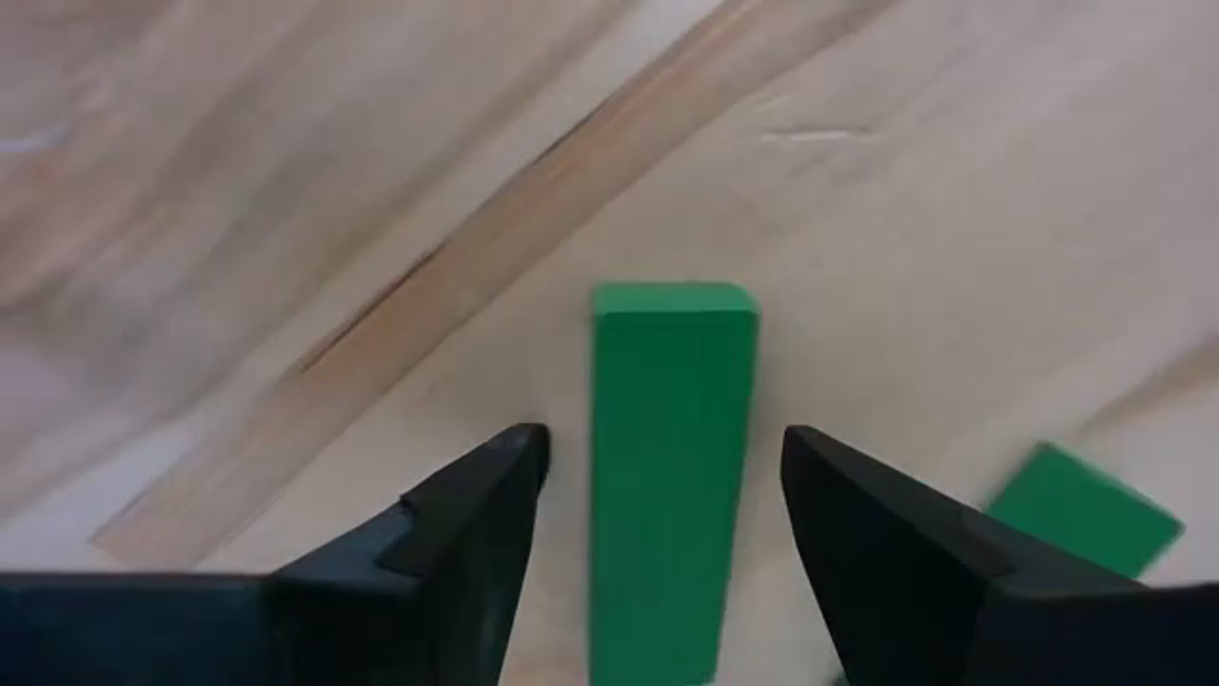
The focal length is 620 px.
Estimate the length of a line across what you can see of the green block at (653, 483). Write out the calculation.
Real size ≈ 2.5 cm
Edges: (593, 483), (740, 485)
Size in pixels = √((740 - 593)² + (485 - 483)²) = 147 px
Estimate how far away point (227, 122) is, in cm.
8.7
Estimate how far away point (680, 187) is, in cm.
9.7
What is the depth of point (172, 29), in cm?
8.2
